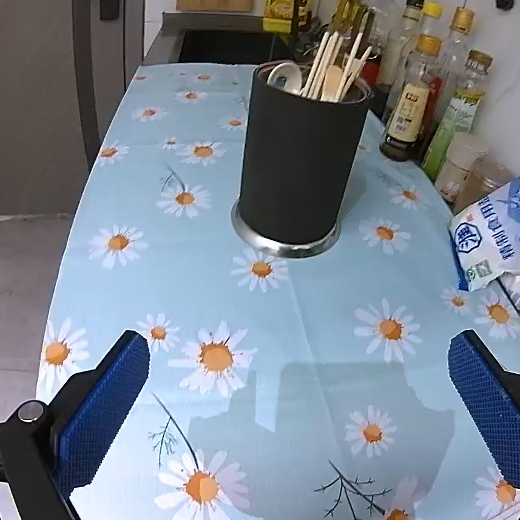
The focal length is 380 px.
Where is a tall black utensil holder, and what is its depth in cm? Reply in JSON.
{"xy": [301, 144], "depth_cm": 30.1}
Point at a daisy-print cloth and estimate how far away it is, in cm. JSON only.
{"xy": [298, 440], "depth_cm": 23.9}
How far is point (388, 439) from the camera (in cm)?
24.7
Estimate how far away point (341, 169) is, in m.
0.338
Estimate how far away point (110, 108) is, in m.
1.246
